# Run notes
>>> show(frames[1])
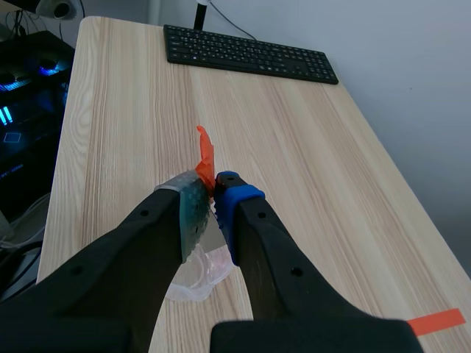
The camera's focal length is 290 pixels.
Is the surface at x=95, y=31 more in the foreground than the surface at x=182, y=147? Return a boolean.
False

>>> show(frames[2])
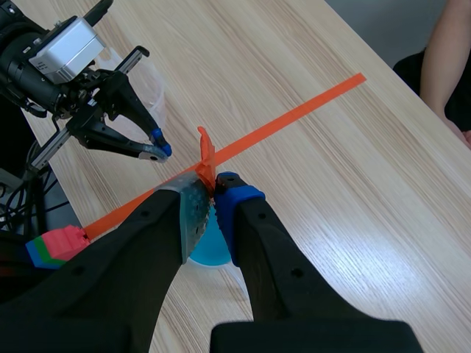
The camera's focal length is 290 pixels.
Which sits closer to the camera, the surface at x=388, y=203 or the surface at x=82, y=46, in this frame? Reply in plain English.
In this photo, of the surface at x=388, y=203 and the surface at x=82, y=46, the one closer to the camera is the surface at x=82, y=46.

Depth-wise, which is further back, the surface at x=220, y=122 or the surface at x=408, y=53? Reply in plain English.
When the surface at x=220, y=122 and the surface at x=408, y=53 are compared by camera distance, the farther is the surface at x=408, y=53.

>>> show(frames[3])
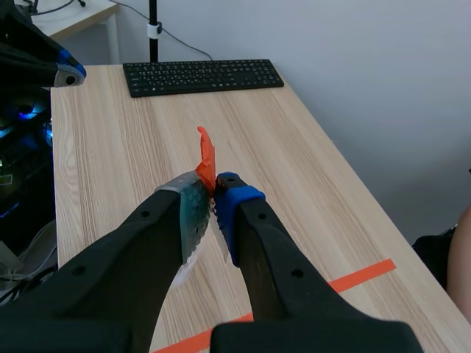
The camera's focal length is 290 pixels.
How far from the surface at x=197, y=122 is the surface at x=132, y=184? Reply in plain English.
The surface at x=197, y=122 lies at a distance from the surface at x=132, y=184 of about 0.218 m.

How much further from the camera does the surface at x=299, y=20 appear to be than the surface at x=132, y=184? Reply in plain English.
Along the depth axis, the surface at x=299, y=20 lies beyond the surface at x=132, y=184 by 0.255 m.

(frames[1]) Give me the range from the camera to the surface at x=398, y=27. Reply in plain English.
The surface at x=398, y=27 appears at a camera distance of 0.664 m.

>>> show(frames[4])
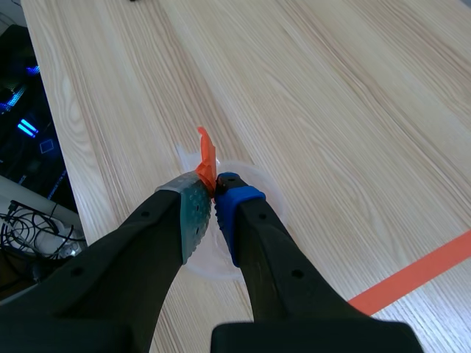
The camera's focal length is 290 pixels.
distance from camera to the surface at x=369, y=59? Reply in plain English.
In camera coordinates, the surface at x=369, y=59 has a depth of 0.386 m.

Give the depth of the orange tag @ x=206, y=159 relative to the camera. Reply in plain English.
The photo places the orange tag @ x=206, y=159 at a depth of 0.129 m.

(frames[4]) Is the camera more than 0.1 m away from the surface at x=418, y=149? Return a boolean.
True

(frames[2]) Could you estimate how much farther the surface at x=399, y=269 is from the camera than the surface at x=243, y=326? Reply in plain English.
The distance from the camera to the surface at x=399, y=269 exceeds that to the surface at x=243, y=326 by 0.375 m.

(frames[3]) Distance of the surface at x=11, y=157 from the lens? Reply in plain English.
The distance from the camera to the surface at x=11, y=157 is 1.014 m.

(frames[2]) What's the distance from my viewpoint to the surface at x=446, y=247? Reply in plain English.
The camera sees the surface at x=446, y=247 at a depth of 0.442 m.

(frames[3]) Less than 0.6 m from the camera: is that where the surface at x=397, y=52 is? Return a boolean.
False

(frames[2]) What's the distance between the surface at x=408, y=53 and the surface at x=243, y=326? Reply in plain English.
Measured in 3D, the distance from the surface at x=408, y=53 to the surface at x=243, y=326 is 1.233 m.

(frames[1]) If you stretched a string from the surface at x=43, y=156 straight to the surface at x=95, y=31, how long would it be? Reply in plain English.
The distance from the surface at x=43, y=156 to the surface at x=95, y=31 is 0.575 m.

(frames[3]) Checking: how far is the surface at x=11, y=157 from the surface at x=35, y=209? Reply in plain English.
Between the surface at x=11, y=157 and the surface at x=35, y=209, the distance is 0.204 m.

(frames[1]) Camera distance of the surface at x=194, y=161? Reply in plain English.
The range from the camera to the surface at x=194, y=161 is 0.438 m.

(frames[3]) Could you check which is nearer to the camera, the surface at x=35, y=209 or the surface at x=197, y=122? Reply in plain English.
Looking at the surface at x=35, y=209 and the surface at x=197, y=122, what sits nearer the lens is the surface at x=197, y=122.

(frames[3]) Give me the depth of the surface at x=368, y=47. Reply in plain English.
The photo places the surface at x=368, y=47 at a depth of 0.766 m.

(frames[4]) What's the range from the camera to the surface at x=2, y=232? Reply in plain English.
Along the camera's viewing axis, the surface at x=2, y=232 is 1.001 m out.

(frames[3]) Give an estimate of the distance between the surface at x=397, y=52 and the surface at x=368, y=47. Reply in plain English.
The segment joining the surface at x=397, y=52 and the surface at x=368, y=47 has a length of 0.072 m.

